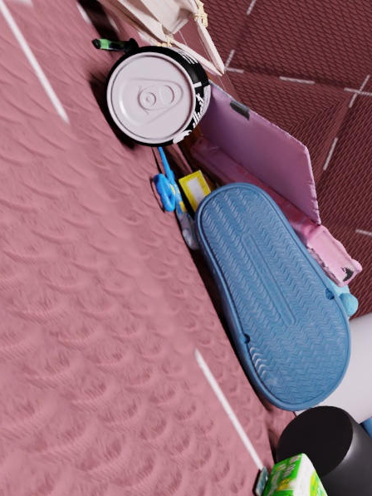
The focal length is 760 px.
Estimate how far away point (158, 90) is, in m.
0.63
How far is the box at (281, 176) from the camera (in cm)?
76.2
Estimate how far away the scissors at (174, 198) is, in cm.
71.3
